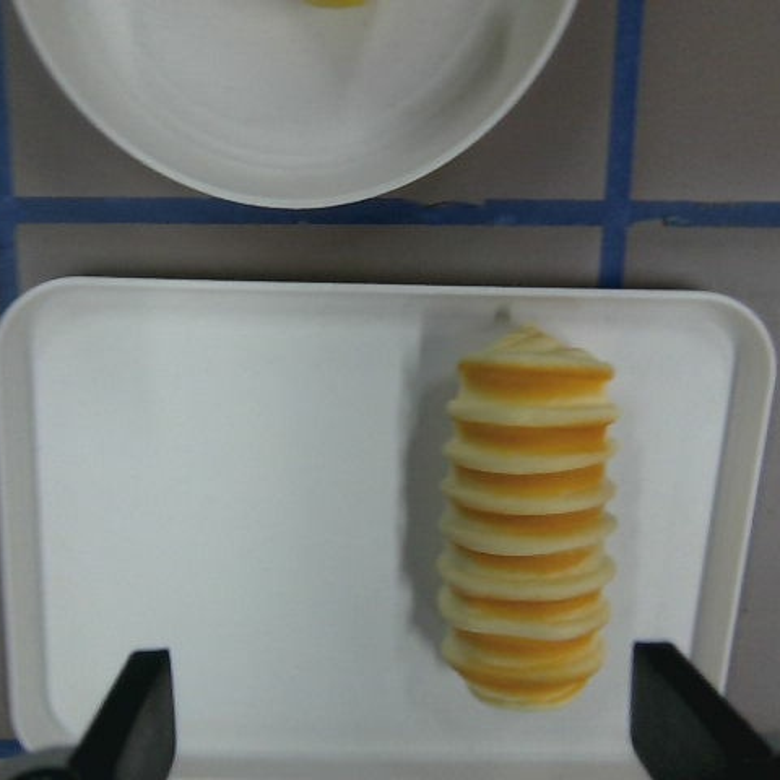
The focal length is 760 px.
Would the horizontal pixel coordinate of the centre be smaller than that of the white tray at (226, 520)?
A: yes B: no
B
To hide the part of the white tray at (226, 520), which half of the photo should you cover, the left or right?
A: right B: left
B
